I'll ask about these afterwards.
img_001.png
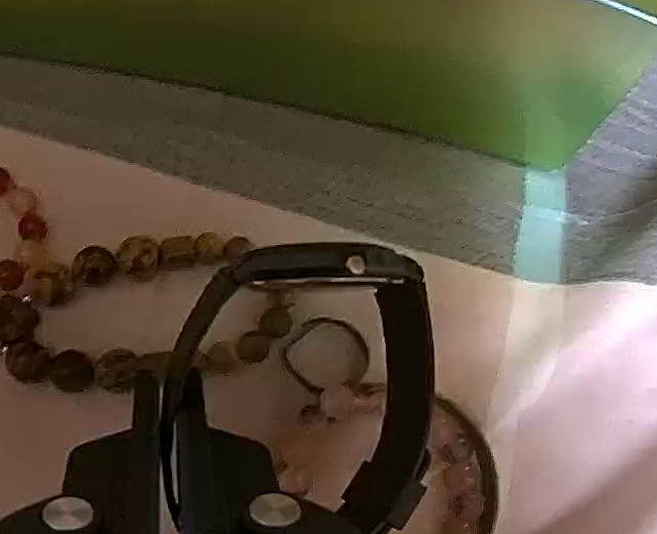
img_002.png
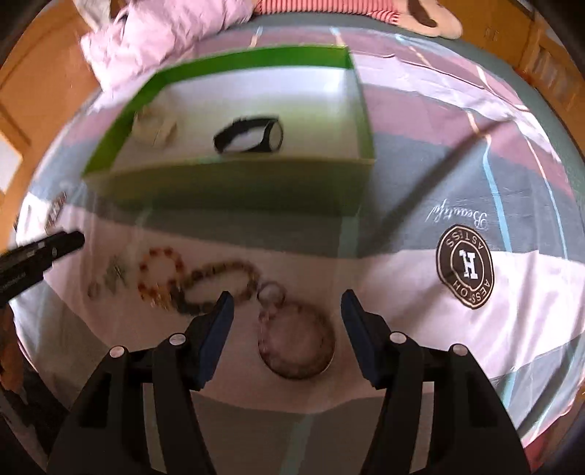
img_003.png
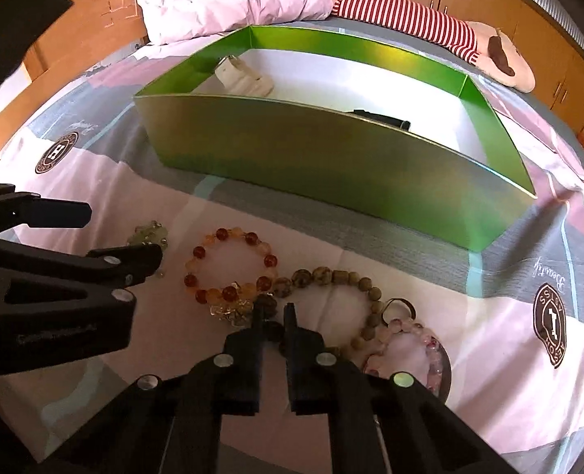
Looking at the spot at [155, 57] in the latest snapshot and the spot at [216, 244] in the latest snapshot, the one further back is the spot at [155, 57] in the latest snapshot.
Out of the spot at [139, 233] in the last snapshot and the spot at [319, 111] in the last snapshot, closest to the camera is the spot at [319, 111] in the last snapshot.
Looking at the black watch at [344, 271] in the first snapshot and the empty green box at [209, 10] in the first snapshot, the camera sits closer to the black watch.
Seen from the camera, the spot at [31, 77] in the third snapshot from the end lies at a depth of 17.5 cm.
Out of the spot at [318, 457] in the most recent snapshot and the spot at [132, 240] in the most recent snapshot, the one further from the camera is the spot at [132, 240] in the most recent snapshot.
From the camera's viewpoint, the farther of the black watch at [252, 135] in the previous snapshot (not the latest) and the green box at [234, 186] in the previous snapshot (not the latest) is the black watch.
